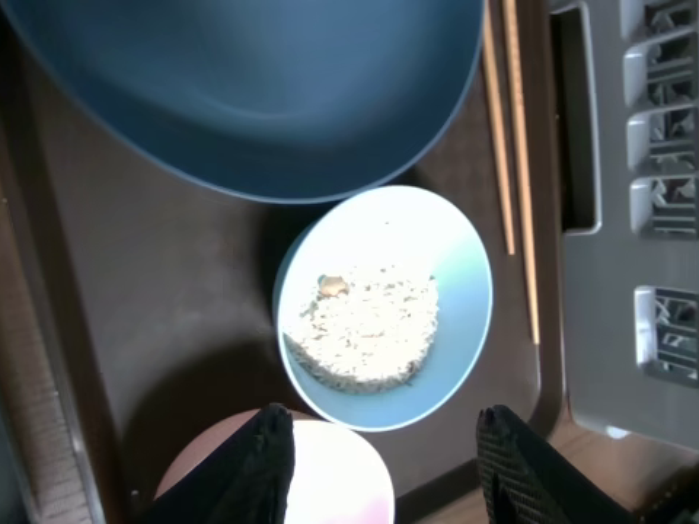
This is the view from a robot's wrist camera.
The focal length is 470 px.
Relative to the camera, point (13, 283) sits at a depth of 20cm.
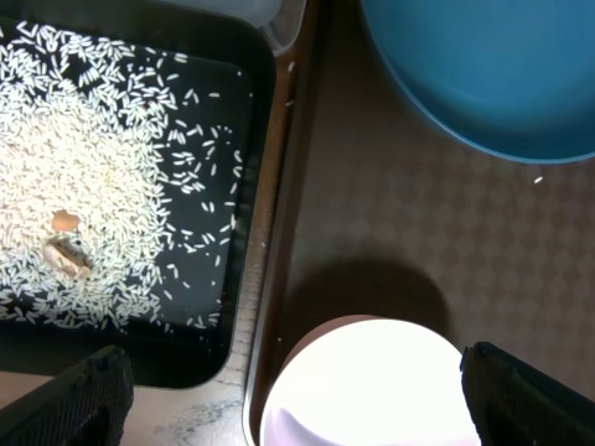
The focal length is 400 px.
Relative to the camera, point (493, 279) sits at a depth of 26cm.
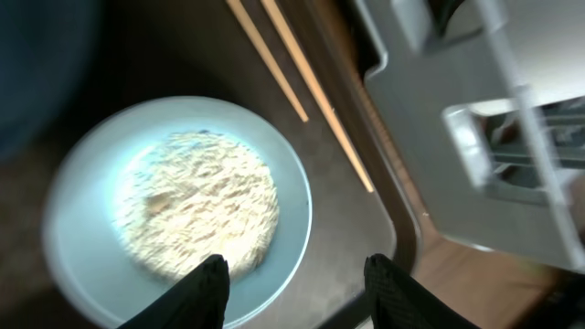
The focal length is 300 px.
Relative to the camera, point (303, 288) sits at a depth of 21cm.
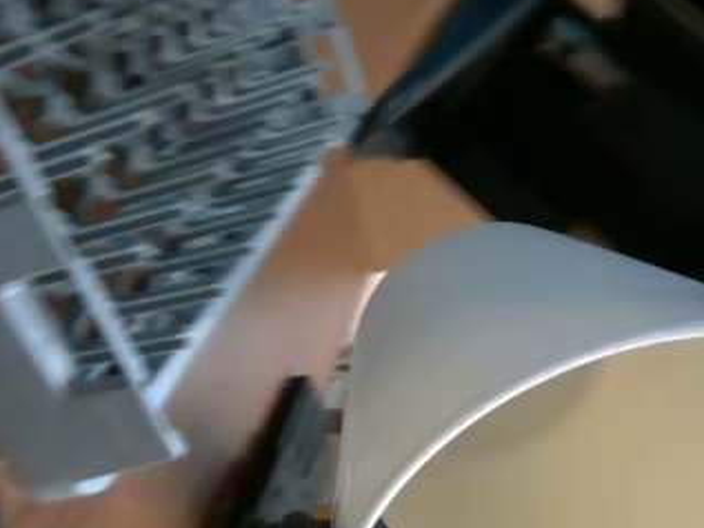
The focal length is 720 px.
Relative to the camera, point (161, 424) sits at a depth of 33cm.
